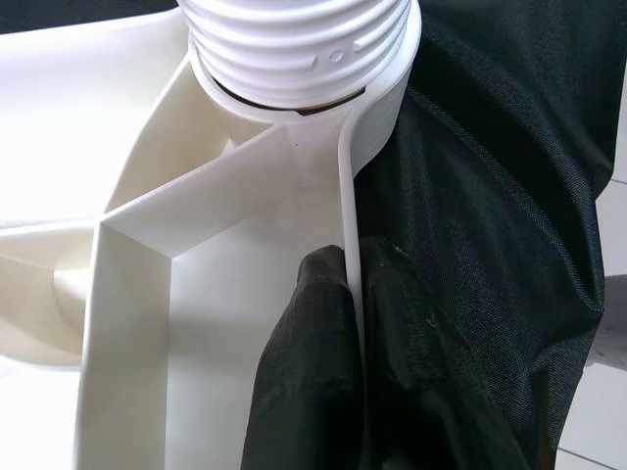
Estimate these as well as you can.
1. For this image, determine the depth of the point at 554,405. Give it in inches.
About 4.3 inches.
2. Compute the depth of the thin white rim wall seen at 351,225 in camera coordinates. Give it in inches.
About 3.3 inches.
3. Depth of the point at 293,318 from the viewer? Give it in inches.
About 2.6 inches.
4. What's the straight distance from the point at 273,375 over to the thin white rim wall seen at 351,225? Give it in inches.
About 1.4 inches.
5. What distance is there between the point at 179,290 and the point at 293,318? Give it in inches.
About 3.0 inches.
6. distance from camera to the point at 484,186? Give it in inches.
About 4.7 inches.
